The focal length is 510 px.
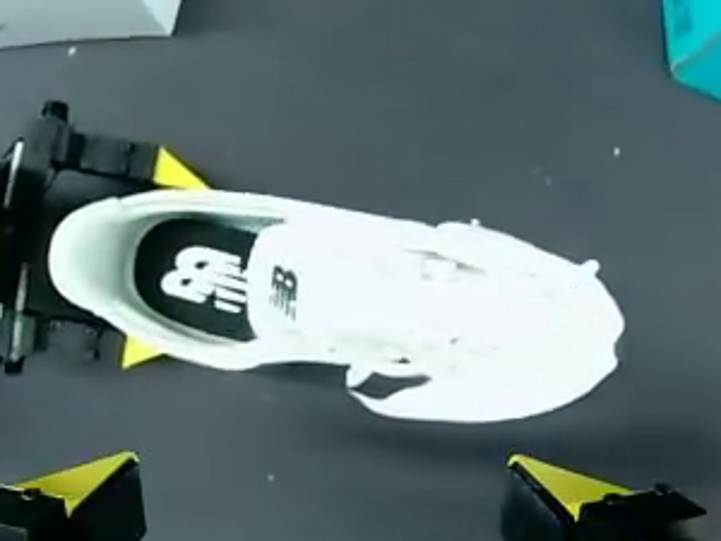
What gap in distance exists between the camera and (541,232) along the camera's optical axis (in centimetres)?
30.4

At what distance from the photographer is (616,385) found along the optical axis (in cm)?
30.0

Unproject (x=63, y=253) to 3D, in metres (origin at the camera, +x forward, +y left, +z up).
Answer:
(0.189, 0.125, 0.008)

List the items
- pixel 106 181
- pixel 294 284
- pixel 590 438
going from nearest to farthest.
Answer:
1. pixel 294 284
2. pixel 106 181
3. pixel 590 438

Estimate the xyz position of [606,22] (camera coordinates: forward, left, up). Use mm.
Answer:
(309, -182, 181)

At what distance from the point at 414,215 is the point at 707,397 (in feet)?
0.83

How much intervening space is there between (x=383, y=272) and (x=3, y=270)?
177 mm

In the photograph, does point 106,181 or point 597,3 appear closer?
point 106,181

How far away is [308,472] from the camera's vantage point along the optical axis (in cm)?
29.9

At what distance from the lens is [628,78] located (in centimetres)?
30.8

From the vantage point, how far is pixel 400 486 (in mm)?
299

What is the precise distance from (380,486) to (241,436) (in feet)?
0.30

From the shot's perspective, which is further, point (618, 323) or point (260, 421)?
point (260, 421)

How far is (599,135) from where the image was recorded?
1.005 ft

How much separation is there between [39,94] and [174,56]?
0.370ft

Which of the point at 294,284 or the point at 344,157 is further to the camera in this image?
the point at 344,157

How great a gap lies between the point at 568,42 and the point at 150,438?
15.35 inches

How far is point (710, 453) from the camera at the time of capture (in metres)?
0.30

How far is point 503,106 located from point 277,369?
217 millimetres

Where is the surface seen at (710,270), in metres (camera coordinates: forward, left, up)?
(0.303, -0.251, 0.002)

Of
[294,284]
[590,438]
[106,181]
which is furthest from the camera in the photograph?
[590,438]

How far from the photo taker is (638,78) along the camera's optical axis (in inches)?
12.13

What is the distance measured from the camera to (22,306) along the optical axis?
225mm
